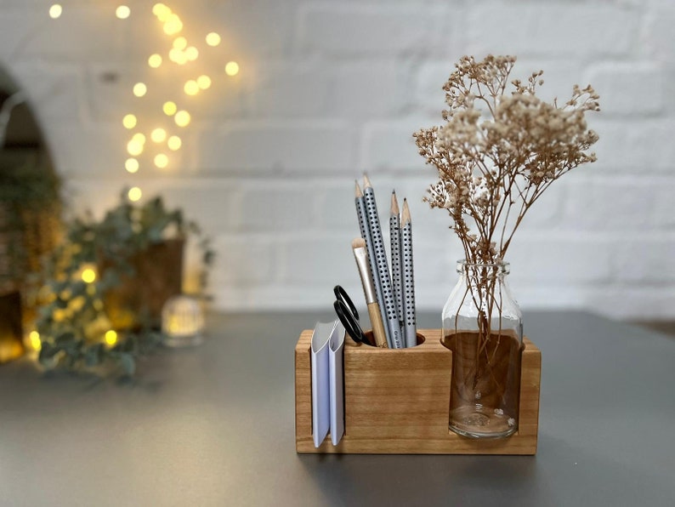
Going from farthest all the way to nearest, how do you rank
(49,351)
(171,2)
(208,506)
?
1. (171,2)
2. (49,351)
3. (208,506)

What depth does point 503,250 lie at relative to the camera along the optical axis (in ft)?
1.76

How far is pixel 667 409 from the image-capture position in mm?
652

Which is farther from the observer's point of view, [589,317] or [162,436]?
[589,317]

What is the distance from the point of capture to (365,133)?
1099 mm

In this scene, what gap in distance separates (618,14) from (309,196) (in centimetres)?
69

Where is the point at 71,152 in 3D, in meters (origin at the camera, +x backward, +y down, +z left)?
(-1.10, -0.20, 0.52)

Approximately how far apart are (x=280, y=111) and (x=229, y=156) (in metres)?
0.13

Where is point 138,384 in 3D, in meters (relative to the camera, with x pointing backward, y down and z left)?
(-0.75, 0.17, 0.26)

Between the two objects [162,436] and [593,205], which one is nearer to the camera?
[162,436]

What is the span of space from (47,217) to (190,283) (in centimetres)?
29

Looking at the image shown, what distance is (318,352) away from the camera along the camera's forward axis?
1.69 feet

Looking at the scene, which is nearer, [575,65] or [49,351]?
[49,351]

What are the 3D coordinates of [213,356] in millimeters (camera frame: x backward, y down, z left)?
(-872, 158, 191)

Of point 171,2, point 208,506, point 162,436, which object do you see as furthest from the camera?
point 171,2

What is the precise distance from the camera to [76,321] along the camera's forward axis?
35.0 inches

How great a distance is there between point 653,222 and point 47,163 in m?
1.20

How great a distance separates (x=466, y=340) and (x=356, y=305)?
0.64 meters

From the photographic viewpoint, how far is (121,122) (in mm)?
1092

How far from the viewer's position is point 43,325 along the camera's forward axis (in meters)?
0.85

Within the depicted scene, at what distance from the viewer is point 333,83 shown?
3.56 ft

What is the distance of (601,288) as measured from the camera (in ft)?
3.81

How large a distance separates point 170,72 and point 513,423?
89cm
